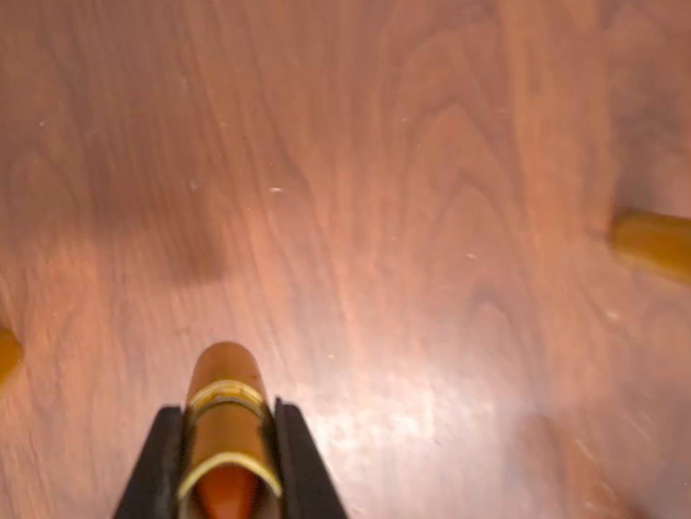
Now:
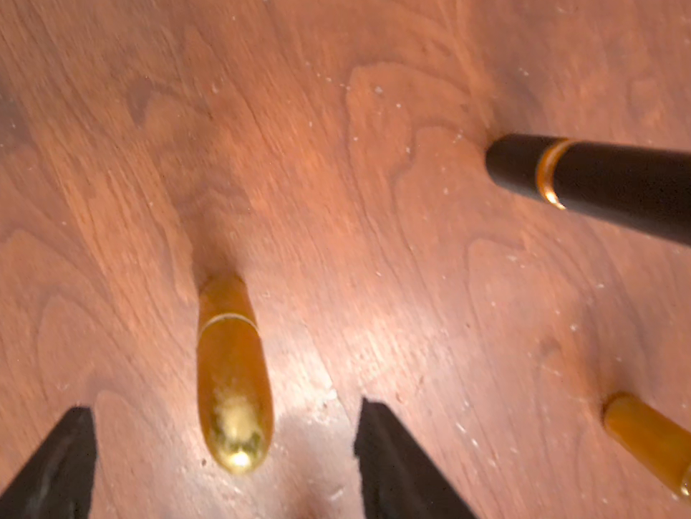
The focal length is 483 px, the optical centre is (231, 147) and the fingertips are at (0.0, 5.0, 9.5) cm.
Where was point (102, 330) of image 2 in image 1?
[505, 237]
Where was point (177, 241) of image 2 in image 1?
[606, 163]
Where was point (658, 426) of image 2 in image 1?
out of view
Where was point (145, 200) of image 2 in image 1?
[587, 110]
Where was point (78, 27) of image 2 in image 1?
out of view
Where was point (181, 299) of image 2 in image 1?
[591, 225]
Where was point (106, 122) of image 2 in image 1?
[573, 18]
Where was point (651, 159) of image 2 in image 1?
out of view
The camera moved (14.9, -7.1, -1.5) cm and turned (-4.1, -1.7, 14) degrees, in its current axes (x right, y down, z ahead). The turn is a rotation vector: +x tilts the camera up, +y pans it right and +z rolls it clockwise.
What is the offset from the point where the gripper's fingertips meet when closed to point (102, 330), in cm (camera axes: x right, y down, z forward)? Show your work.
Match in image 1: (505, 237)
Lens distortion: small
Without the rotation = (505, 237) rotated by (4.1, 1.7, -14) degrees = (532, 132)
Parallax in x = 532 - 102 = 430 px
Pixels from centre = 532 - 231 = 301 px
Depth = (focal length · move right - pixels from centre · move ahead) / parallax = (483 · 14.9 - 301 · (-1.5)) / 430 = (7196.7 - (-451.5)) / 430 = 7648.2 / 430 = 17.8 cm
Right of the camera ≈ -4.8 cm
Down from the camera ≈ 6.3 cm
Offset = (right, down, depth) - fingertips = (-4.8, 6.3, 17.8) - (0.0, 5.0, 9.5) = (-4.8, 1.3, 8.3) cm
Between the fingers? no
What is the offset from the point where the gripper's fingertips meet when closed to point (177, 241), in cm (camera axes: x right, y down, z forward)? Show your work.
Match in image 1: (606, 163)
Lens distortion: small
Without the rotation = (606, 163) rotated by (4.1, 1.7, -14) degrees = (620, 33)
Parallax in x = 620 - 177 = 443 px
Pixels from centre = 620 - 231 = 389 px
Depth = (focal length · move right - pixels from centre · move ahead) / parallax = (483 · 14.9 - 389 · (-1.5)) / 443 = (7196.7 - (-583.5)) / 443 = 7780.2 / 443 = 17.6 cm
Right of the camera ≈ -2.0 cm
Down from the camera ≈ 3.2 cm
Offset = (right, down, depth) - fingertips = (-2.0, 3.2, 17.6) - (0.0, 5.0, 9.5) = (-2.0, -1.8, 8.1) cm
Between the fingers? no
